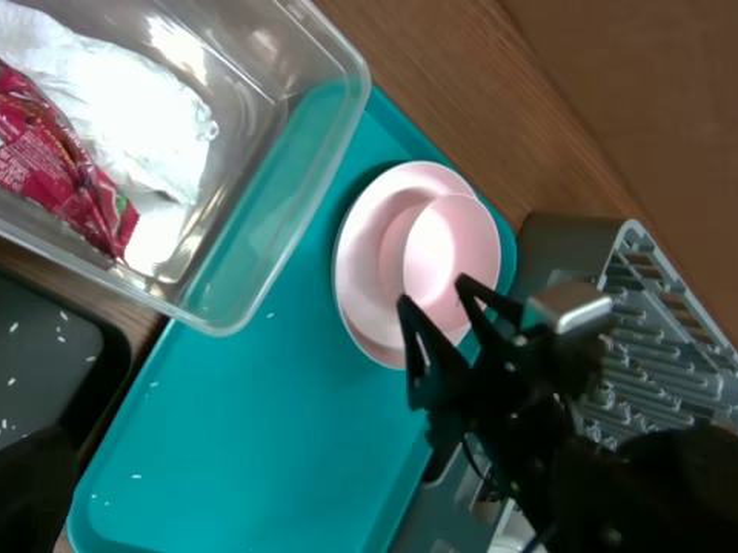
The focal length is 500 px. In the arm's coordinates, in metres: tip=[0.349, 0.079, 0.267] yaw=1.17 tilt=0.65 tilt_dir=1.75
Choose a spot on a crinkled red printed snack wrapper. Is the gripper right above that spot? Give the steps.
Crinkled red printed snack wrapper: pixel (8, 131)
Where the gripper would land: (90, 284)
Error right in the image: about -0.042 m
Error up in the image: about 0.086 m
Image right, in the arm's axes = (cos(yaw), sin(yaw)) = (cos(1.17), sin(1.17)) = (0.390, 0.921)
Image up, in the arm's axes = (-sin(yaw), cos(yaw)) = (-0.921, 0.390)
Move = error right * image right + error up * image up = -0.042 * (0.390, 0.921) + 0.086 * (-0.921, 0.390) = (-0.096, -0.005) m
New position = tip + move = (0.349, 0.079) + (-0.096, -0.005) = (0.253, 0.074) m
Distance to move = sqrt((-0.096)^2 + (-0.005)^2) = 0.096 m
Lined up (within 0.02 m)? 0.096 >= 0.02, so no
